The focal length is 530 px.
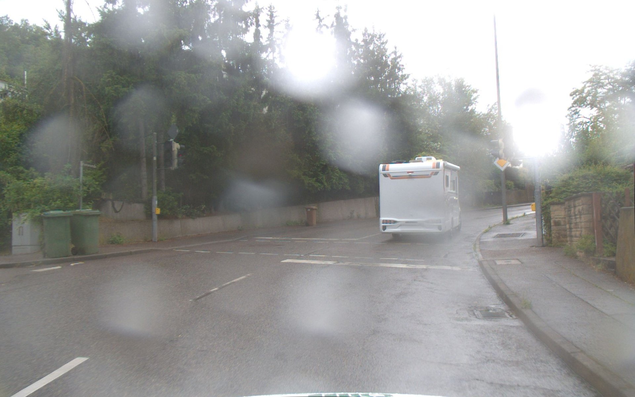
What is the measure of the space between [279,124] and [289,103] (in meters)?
1.59

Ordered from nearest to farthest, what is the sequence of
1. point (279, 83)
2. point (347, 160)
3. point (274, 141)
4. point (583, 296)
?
point (583, 296)
point (274, 141)
point (279, 83)
point (347, 160)

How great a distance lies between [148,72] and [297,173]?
32.7ft

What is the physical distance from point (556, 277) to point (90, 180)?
1210cm

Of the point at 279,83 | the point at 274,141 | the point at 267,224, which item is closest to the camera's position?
the point at 274,141

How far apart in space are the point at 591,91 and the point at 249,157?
5589cm

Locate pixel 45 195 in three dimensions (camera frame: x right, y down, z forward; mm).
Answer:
(-7597, -10, 14617)

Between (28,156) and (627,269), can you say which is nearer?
(627,269)

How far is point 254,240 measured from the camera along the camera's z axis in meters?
19.5

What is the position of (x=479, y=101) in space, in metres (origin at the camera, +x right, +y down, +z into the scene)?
(14.55, -8.29, 49.70)

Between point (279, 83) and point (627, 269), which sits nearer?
point (627, 269)

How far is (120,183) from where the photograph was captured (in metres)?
19.9

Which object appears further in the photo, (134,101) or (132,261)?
(134,101)

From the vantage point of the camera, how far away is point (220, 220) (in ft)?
73.5

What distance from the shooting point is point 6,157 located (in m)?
17.9

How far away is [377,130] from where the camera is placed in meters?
34.1

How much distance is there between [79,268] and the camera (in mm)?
11510

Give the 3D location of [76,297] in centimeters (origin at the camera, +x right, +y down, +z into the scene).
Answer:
(-373, 148, 807)

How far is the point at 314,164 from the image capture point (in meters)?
28.8

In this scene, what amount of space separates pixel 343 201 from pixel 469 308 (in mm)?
25653

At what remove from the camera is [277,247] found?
1648cm

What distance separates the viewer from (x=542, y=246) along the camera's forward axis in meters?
14.4

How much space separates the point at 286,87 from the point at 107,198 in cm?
1284
